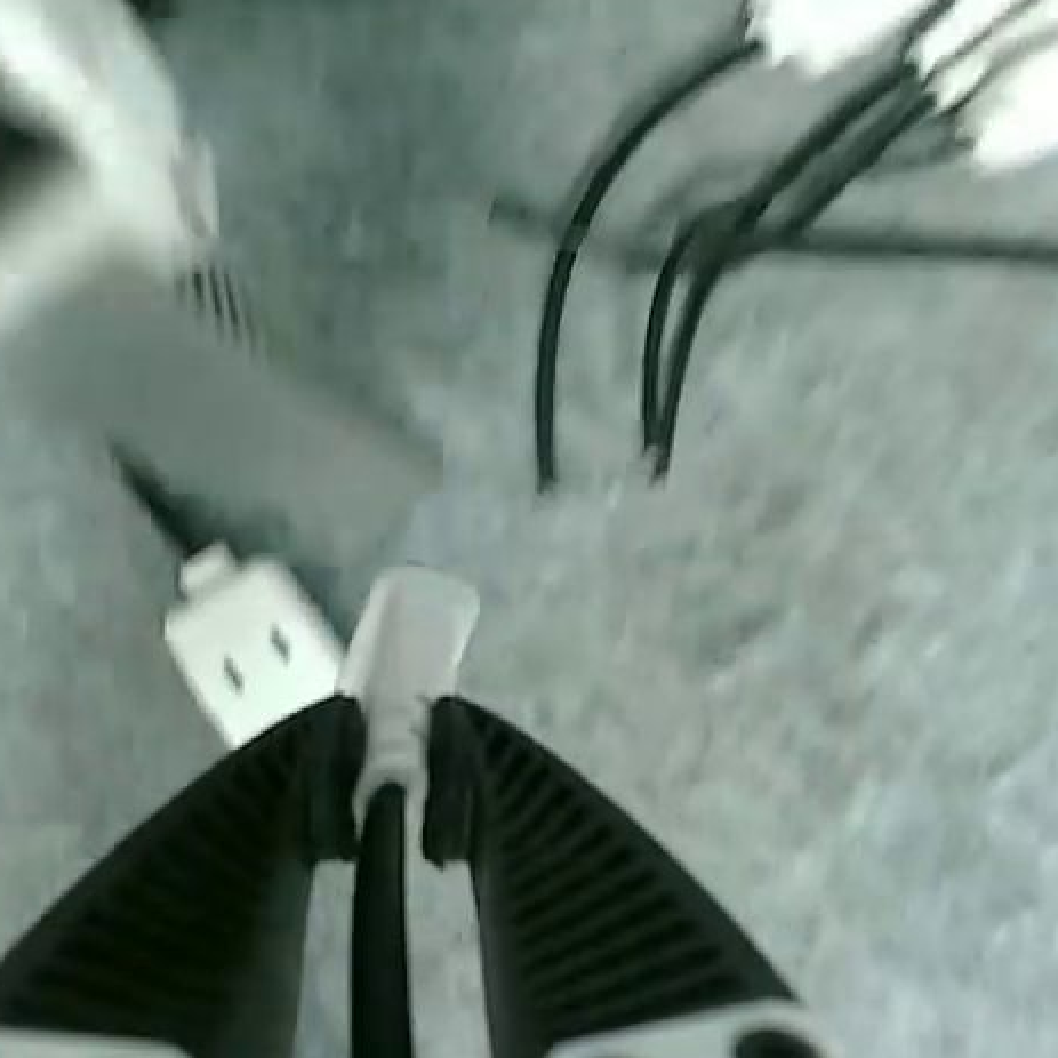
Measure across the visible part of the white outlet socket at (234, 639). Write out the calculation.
Physical span ≈ 3.2 cm
Opposite edges: (179, 671), (310, 597)
Span in the image = √((310 - 179)² + (671 - 597)²) = 150 px
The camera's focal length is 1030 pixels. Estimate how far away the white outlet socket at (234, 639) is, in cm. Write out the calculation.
Distance from the camera = focal length × physical span / span in the image = 1030 × 3.2 / 150 = 22.0 cm
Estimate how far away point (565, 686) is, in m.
0.244
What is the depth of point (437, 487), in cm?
24.4
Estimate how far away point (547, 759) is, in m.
0.114
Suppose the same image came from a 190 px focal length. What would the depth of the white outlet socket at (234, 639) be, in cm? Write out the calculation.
Distance from the camera = focal length × physical span / span in the image = 190 × 3.2 / 150 = 4.1 cm
